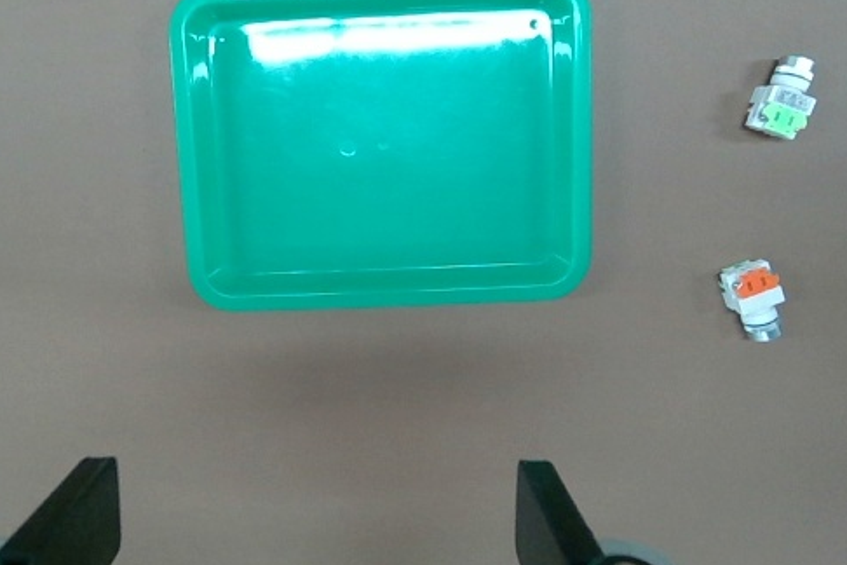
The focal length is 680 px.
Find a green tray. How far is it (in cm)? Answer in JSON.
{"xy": [386, 129], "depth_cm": 56.6}
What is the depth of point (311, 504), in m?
0.613
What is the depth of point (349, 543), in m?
0.617
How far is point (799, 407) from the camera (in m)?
0.588
